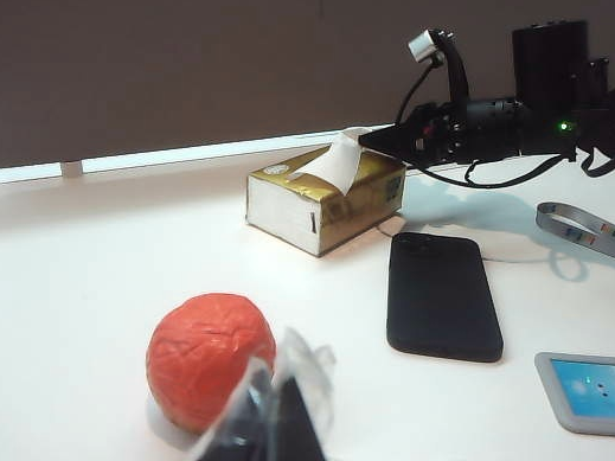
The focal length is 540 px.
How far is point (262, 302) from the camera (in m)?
0.422
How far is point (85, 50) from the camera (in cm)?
58.9
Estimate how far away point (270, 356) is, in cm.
30.4
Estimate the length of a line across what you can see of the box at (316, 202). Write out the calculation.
Real size ≈ 16.3 cm
Endpoints: (252, 224), (404, 173)
Size in pixels = √((404 - 252)² + (224 - 173)²) = 160 px
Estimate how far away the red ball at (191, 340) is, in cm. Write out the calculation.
Real size ≈ 5.5 cm
Endpoints: (167, 314), (234, 386)
Size in pixels = √((234 - 167)² + (386 - 314)²) = 98 px
Distance = focal length × real size / size in pixels = 540 × 5.5 / 98 = 30.3 cm
